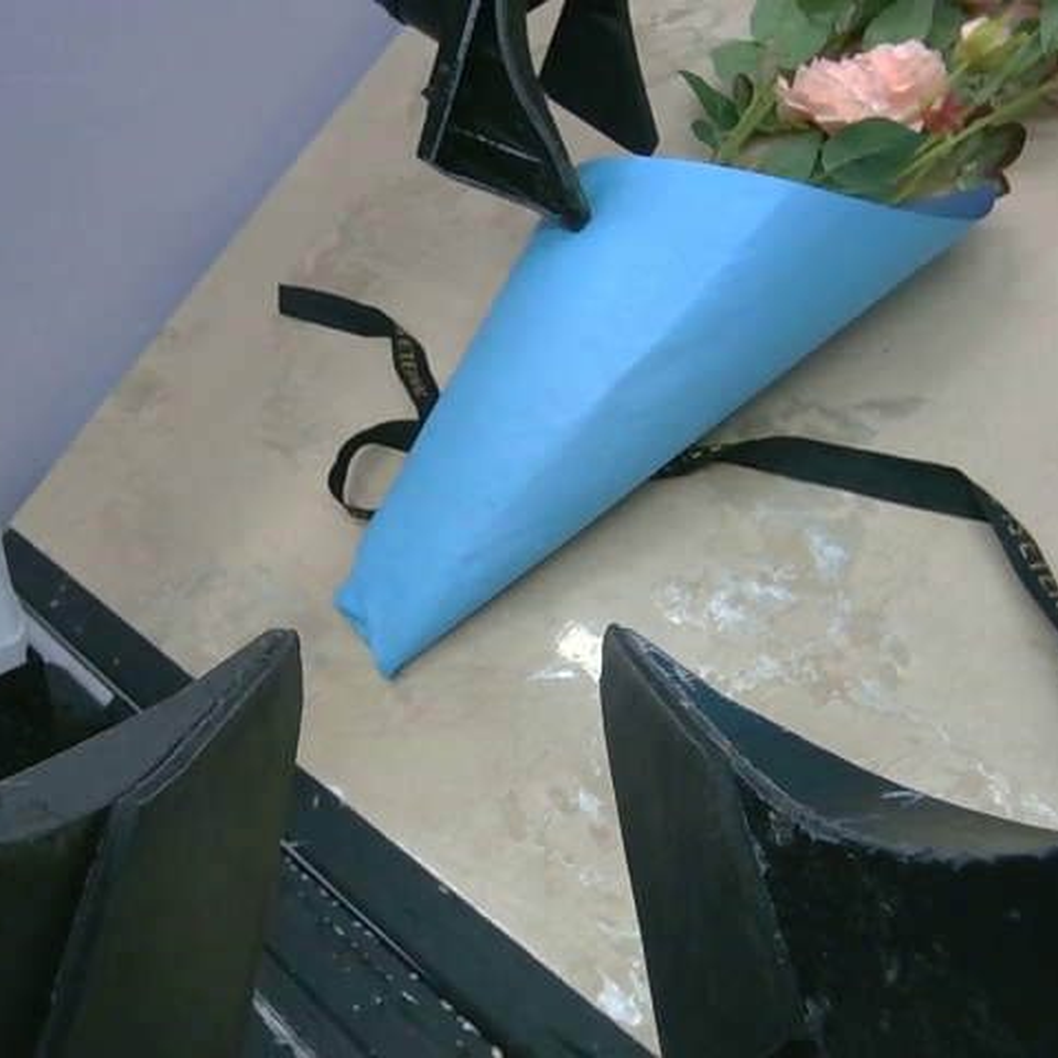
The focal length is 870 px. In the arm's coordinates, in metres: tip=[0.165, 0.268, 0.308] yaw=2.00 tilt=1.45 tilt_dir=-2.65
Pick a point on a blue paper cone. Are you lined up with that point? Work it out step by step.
Blue paper cone: at (638, 329)
Where the gripper would land if lowered straight down: (732, 910)
Error right in the image ≈ 0.013 m (measured parallel to the ground, though from here the point appears left of the landing spot)
Error up in the image ≈ 0.242 m
Image right, in the arm's axes = (cos(yaw), sin(yaw)) = (cos(2.00), sin(2.00)) = (-0.416, 0.909)
Image up, in the arm's axes = (-sin(yaw), cos(yaw)) = (-0.909, -0.416)
Move = error right × image right + error up × image up = 0.013 × (-0.416, 0.909) + 0.242 × (-0.909, -0.416) = (-0.225, -0.089) m
Target = tip + move = (0.165, 0.268) + (-0.225, -0.089) = (-0.060, 0.179) m
Length of the move = √((-0.225)² + (-0.089)²) = 0.242 m
Lined up (within 0.02 m)? 0.242 ≥ 0.02, so no
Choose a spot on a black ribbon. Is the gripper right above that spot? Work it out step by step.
Black ribbon: at (926, 486)
Where the gripper would land if lowered straight down: (732, 910)
Error right in the image ≈ 0.126 m
Error up in the image ≈ 0.186 m
Image right, in the arm's axes = (cos(yaw), sin(yaw)) = (cos(2.00), sin(2.00)) = (-0.416, 0.909)
Image up, in the arm's axes = (-sin(yaw), cos(yaw)) = (-0.909, -0.416)
Move = error right × image right + error up × image up = 0.126 × (-0.416, 0.909) + 0.186 × (-0.909, -0.416) = (-0.221, 0.037) m
Target = tip + move = (0.165, 0.268) + (-0.221, 0.037) = (-0.056, 0.305) m
Length of the move = √((-0.221)² + 0.037²) = 0.224 m
Lined up (within 0.02 m)? 0.224 ≥ 0.02, so no
